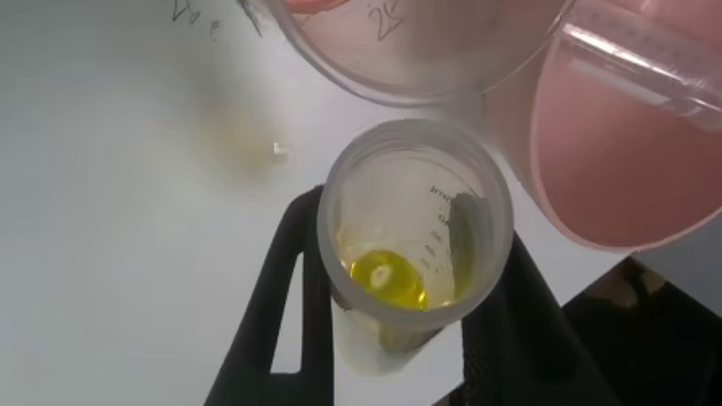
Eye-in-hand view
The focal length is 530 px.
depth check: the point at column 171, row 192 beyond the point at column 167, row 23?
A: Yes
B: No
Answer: A: Yes
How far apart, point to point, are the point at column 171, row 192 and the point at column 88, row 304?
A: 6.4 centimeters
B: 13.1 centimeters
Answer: A: 6.4 centimeters
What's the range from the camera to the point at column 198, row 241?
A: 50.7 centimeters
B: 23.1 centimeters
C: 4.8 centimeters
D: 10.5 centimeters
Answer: B: 23.1 centimeters
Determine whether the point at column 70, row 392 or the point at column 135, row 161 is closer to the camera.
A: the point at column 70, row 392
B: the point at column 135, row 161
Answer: B: the point at column 135, row 161
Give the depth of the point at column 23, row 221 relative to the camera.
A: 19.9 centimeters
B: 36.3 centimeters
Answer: A: 19.9 centimeters
